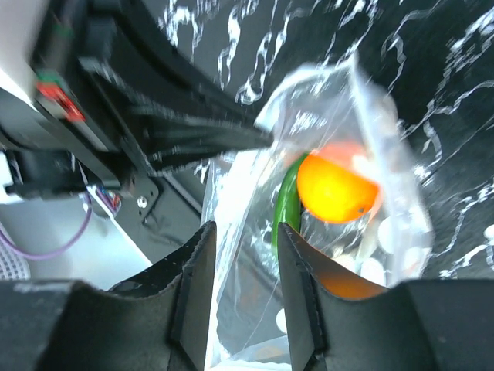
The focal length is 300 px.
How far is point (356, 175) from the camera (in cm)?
25.8
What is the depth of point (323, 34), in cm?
31.2
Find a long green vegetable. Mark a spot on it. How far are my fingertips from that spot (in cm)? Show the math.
Where the fingertips would meet: at (246, 228), depth ≈ 14.9 cm
Long green vegetable: at (285, 205), depth ≈ 32.7 cm
Forward = object depth − fingertip depth = 32.7 − 14.9 = 17.8 cm
Right of the fingertips ≈ 4.0 cm
Down from the fingertips ≈ -0.2 cm
Straight-line distance = √(forward² + right² + down²) = √(17.8² + 4.0² + (-0.2)²) = 18.2 cm
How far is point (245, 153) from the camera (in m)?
0.223
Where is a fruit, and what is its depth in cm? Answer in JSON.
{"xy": [336, 185], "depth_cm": 25.9}
